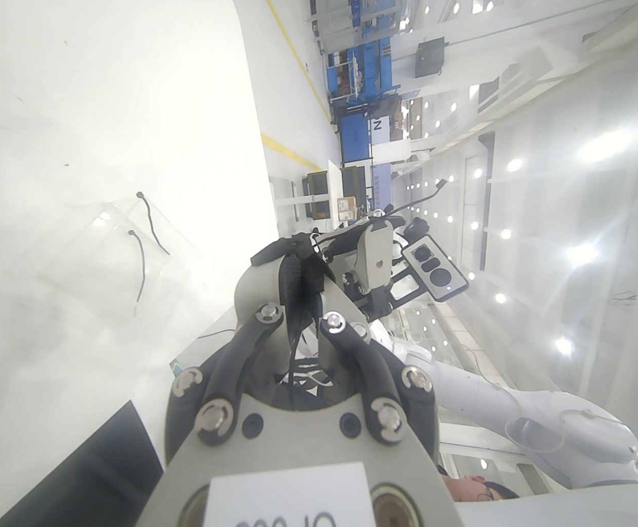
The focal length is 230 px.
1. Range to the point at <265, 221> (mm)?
567
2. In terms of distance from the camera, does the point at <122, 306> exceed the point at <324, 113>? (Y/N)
N
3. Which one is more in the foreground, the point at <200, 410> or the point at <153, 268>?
point at <200, 410>
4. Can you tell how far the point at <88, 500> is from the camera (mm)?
420
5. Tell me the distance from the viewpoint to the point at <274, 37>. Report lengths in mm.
2435
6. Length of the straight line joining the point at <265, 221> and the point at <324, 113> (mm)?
5132
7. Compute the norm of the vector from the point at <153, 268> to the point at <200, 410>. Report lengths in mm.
267
